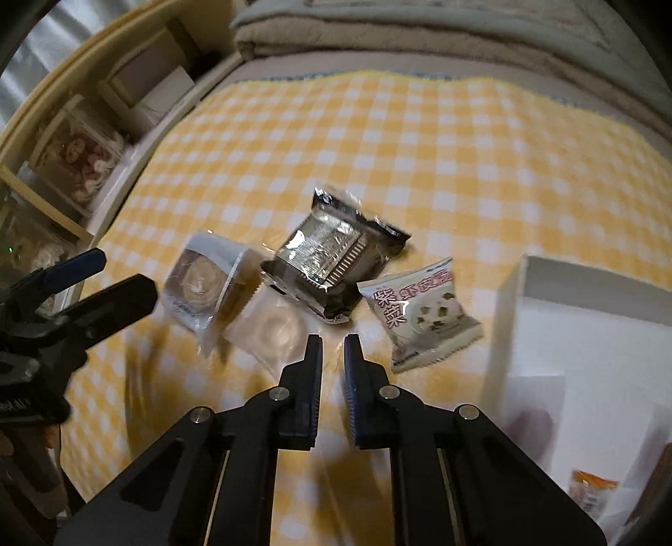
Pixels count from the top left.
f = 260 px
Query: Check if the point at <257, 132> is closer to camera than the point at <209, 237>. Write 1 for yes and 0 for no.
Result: 0
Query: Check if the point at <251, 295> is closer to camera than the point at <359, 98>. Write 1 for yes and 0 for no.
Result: 1
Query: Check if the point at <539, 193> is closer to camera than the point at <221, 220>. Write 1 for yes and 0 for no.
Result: 1
